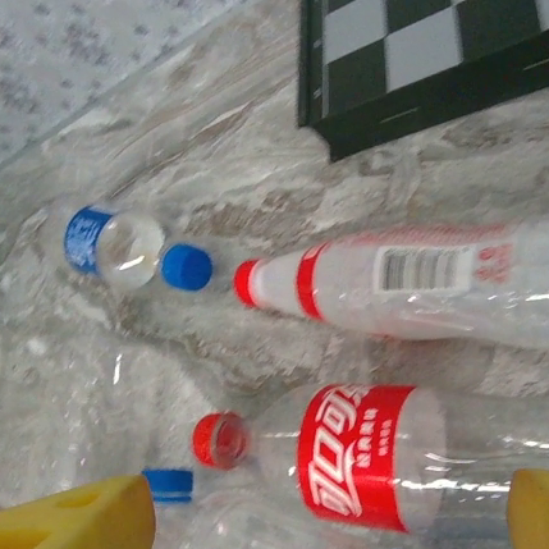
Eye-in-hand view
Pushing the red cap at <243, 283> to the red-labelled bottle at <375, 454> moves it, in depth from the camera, closer
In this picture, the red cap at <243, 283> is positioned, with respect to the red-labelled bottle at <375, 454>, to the left.
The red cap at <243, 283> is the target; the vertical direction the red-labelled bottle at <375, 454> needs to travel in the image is up.
